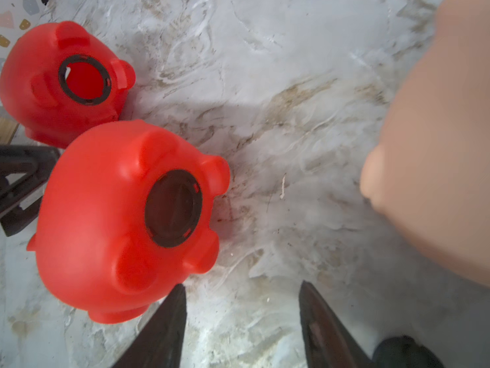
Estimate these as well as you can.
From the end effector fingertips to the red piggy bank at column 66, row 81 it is 9.5 in.
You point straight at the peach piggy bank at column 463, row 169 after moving 2.7 in right and 2.2 in up.
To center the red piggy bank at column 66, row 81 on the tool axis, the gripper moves 6.7 in left and 2.5 in up.
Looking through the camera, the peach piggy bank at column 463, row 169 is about 2.8 in away.
